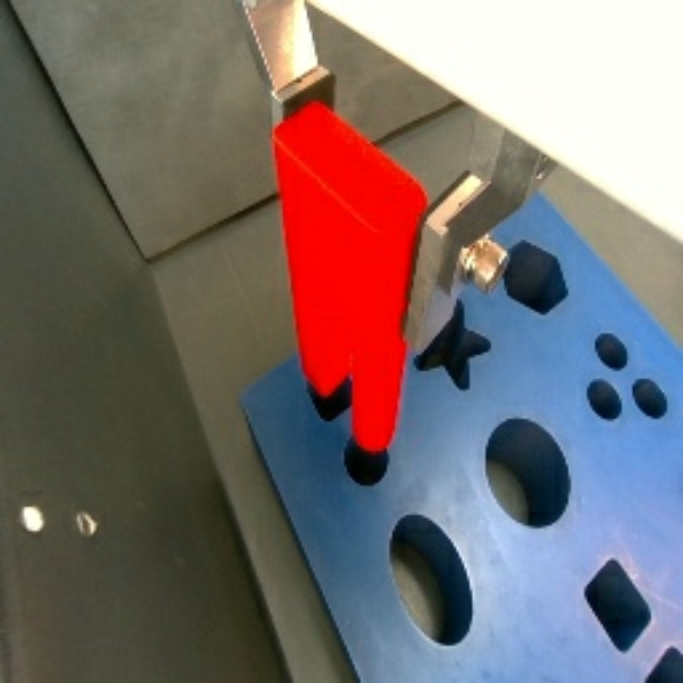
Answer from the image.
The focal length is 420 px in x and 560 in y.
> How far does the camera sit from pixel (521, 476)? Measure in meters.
Depth: 0.255 m.
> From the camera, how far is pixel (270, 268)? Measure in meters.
That's 0.322 m.
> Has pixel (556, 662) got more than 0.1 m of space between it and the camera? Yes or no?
yes
